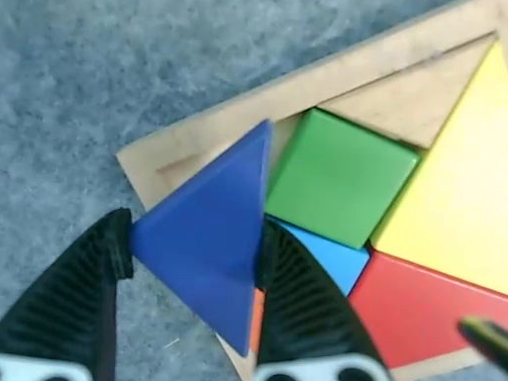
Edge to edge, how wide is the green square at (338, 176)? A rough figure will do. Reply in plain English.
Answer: 36 mm, roughly.
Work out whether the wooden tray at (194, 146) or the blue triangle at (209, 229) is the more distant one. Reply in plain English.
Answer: The farther one is the wooden tray.
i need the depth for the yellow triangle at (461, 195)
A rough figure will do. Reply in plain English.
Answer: Estimated at 133 mm.
